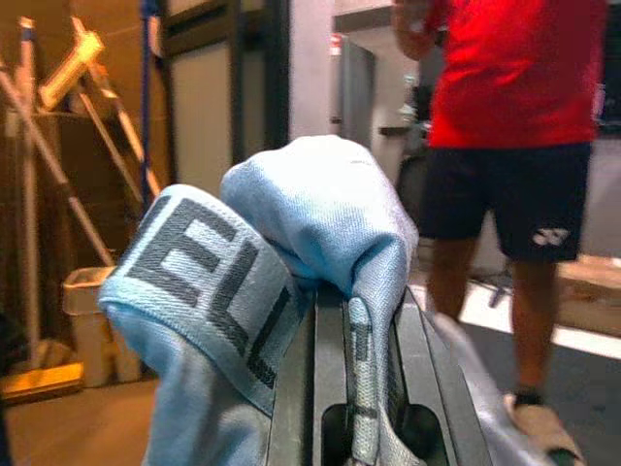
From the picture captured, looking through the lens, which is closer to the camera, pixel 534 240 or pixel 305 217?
pixel 305 217

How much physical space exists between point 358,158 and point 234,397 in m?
0.07

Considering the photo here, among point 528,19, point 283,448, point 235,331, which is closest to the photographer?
point 283,448

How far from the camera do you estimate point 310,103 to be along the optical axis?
3.496 ft

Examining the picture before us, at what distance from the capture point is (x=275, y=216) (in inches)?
3.83

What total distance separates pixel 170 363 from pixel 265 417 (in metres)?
0.03

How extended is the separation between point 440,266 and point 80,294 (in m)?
0.99

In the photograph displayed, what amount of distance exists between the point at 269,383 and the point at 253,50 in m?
1.00

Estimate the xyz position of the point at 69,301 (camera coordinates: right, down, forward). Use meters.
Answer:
(-0.682, 0.208, 1.100)

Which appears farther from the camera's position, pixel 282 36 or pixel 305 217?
pixel 282 36

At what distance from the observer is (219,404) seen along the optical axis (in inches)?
3.32

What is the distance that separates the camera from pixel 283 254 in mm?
103

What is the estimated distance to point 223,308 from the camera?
8.9 centimetres

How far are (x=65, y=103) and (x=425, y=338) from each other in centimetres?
152.0

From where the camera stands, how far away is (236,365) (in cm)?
8.7

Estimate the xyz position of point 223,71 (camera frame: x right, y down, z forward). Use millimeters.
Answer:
(-202, -363, 907)

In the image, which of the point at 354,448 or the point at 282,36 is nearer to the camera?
the point at 354,448

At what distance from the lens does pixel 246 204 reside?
102 millimetres

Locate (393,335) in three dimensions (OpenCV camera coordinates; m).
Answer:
(0.016, 0.021, 0.078)

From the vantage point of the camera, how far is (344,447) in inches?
2.60

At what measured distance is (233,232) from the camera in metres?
0.10

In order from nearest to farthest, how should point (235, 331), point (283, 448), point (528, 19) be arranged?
point (283, 448)
point (235, 331)
point (528, 19)

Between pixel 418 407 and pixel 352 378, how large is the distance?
0.040 ft
